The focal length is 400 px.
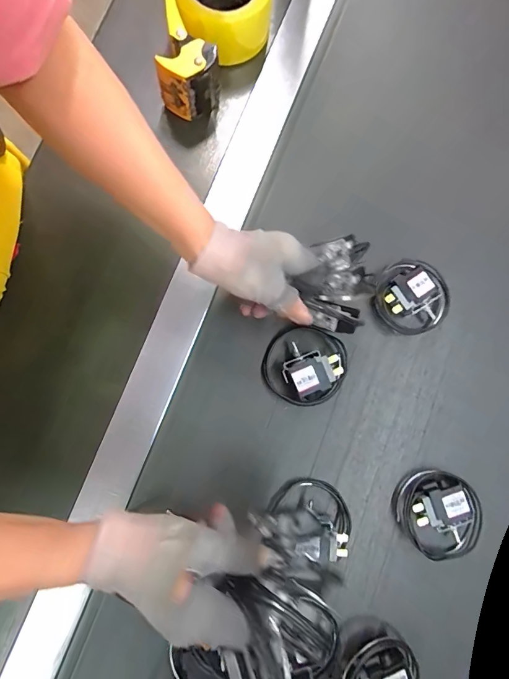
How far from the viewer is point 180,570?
25.4 centimetres

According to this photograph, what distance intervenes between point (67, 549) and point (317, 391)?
0.823 ft

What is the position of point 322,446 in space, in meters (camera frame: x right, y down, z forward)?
(0.074, 0.115, 0.428)

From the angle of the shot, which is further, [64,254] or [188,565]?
[64,254]

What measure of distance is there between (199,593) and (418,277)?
0.358 m

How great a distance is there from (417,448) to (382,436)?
0.040m

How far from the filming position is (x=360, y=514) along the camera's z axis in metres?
0.420

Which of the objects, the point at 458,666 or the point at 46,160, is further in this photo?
the point at 46,160

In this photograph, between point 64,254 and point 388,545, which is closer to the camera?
point 388,545

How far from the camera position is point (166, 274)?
1.743 ft

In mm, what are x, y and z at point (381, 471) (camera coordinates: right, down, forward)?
(137, 143, 427)

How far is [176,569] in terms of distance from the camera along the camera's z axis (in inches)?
10.03

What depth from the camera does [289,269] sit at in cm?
35.1

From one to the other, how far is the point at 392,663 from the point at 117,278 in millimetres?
520

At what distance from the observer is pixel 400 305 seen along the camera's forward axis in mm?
430

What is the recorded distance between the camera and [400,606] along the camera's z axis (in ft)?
1.364

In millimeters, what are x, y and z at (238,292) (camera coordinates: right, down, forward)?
(-14, -41, 351)

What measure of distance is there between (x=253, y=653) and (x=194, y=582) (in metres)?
0.061

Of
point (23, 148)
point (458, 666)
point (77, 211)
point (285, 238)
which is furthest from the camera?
point (77, 211)

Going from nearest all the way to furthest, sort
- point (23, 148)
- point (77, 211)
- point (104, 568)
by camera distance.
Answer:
1. point (104, 568)
2. point (23, 148)
3. point (77, 211)

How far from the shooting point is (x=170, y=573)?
254 mm

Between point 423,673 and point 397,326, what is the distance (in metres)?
0.352

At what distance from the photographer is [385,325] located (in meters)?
0.440
